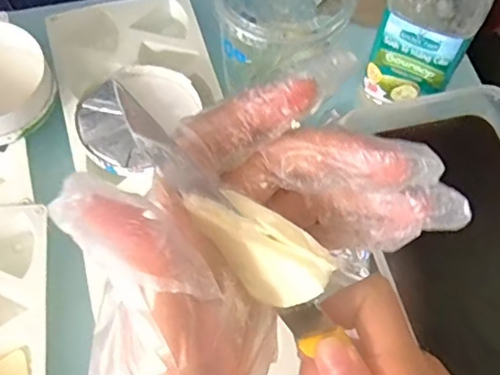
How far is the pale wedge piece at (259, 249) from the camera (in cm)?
18.4
